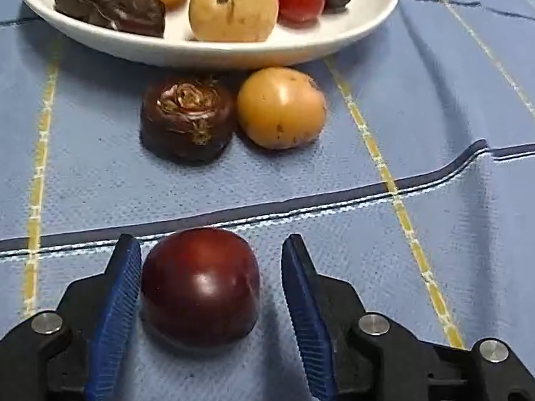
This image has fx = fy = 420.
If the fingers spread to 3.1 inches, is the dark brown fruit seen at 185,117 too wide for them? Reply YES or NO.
NO.
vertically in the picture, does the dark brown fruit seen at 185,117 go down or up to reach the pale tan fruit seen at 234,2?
Up.
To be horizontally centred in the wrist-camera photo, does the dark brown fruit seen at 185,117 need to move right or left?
Right.
